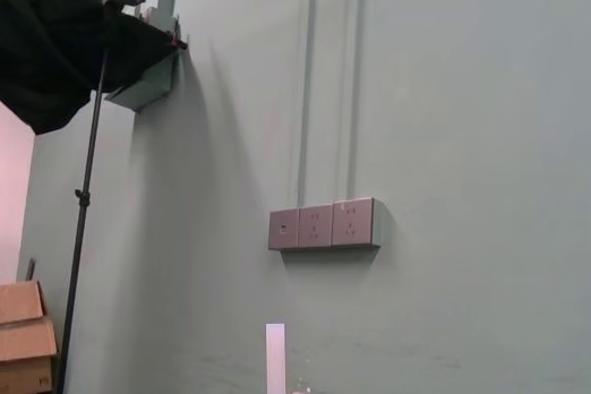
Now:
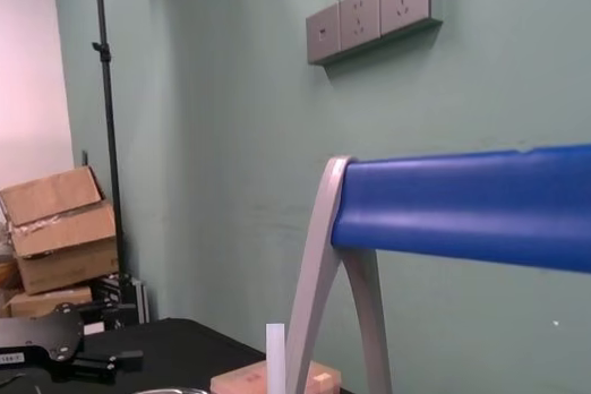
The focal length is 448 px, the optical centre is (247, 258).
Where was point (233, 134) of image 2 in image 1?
[191, 286]
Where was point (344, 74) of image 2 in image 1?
[298, 263]
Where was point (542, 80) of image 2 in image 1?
[454, 313]
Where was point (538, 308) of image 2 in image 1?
out of view
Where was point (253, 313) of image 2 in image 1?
out of view
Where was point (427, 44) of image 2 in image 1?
[368, 260]
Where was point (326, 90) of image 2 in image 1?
[281, 272]
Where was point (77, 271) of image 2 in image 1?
[0, 388]
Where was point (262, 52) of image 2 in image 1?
[227, 224]
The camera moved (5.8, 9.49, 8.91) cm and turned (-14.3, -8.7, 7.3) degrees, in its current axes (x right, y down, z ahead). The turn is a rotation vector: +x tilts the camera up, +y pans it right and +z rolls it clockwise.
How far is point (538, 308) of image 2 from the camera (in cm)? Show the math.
Match in image 1: out of view, so can't triangulate
Depth by eye ≈ 60.4 cm
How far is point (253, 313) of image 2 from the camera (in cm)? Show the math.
Match in image 1: out of view, so can't triangulate
Depth by eye ≈ 120.7 cm
